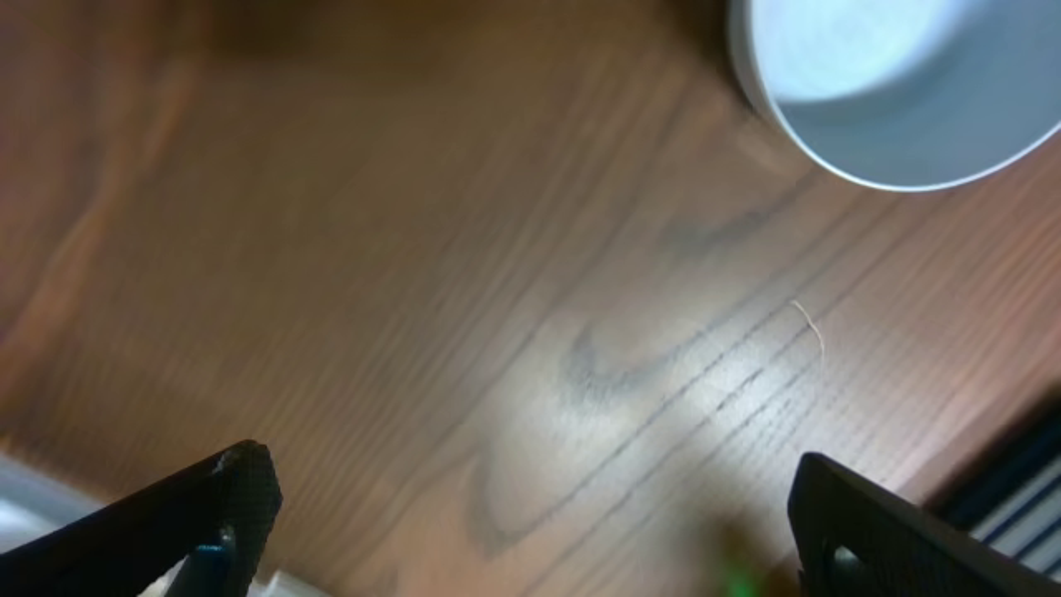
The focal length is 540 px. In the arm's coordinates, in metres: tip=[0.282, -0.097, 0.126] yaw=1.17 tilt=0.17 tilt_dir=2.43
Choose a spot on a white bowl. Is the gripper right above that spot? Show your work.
White bowl: at (907, 85)
Going straight down, the gripper lands at: (511, 292)
Offset right in the image ≈ 0.151 m
Offset up in the image ≈ 0.082 m
Image right, in the arm's axes = (cos(yaw), sin(yaw)) = (cos(1.17), sin(1.17)) = (0.390, 0.921)
Image up, in the arm's axes = (-sin(yaw), cos(yaw)) = (-0.921, 0.390)
Move = offset right · image right + offset up · image up = 0.151 · (0.390, 0.921) + 0.082 · (-0.921, 0.390) = (-0.017, 0.171) m
Goal = tip + move = (0.282, -0.097) + (-0.017, 0.171) = (0.265, 0.074) m
Distance to move = √((-0.017)² + 0.171²) = 0.172 m
Lined up (within 0.02 m)? 0.172 ≥ 0.02, so no
